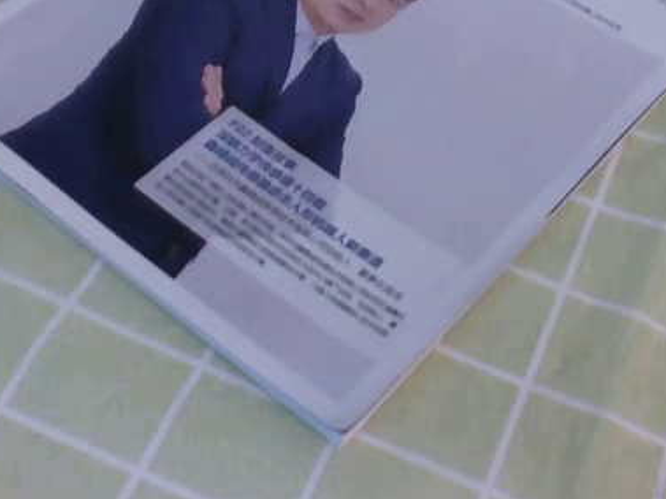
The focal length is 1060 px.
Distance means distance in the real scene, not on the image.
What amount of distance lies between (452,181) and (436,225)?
0.021 meters

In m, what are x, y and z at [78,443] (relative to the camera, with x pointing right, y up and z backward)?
(-0.077, -0.059, -0.322)

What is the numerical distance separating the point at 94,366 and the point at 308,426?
7.0 cm

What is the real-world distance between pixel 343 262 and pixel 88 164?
0.097 m

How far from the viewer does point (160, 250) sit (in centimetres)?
36.0

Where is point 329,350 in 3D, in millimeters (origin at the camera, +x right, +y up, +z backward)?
(-1, -33, -345)

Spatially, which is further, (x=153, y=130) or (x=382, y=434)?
(x=153, y=130)

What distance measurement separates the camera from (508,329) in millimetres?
355

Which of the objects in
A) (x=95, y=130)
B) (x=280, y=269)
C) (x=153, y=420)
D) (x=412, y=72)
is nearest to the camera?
(x=153, y=420)

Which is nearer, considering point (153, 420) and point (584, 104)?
point (153, 420)

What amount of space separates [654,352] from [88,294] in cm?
18.8

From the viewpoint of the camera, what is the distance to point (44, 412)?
32.6 centimetres

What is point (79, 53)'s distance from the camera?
40.4 cm

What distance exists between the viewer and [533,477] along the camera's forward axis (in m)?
0.328

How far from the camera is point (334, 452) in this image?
0.327 metres

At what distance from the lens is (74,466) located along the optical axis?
31.8 centimetres

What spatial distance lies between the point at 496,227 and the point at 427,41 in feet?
0.295

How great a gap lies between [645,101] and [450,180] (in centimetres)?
8.9

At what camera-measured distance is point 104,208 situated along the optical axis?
1.205 ft

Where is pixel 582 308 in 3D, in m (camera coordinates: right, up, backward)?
(0.085, -0.020, -0.362)

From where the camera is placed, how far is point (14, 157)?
375mm

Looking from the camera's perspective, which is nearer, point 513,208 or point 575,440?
point 575,440

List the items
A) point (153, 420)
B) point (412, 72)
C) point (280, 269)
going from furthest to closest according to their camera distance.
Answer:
point (412, 72) → point (280, 269) → point (153, 420)
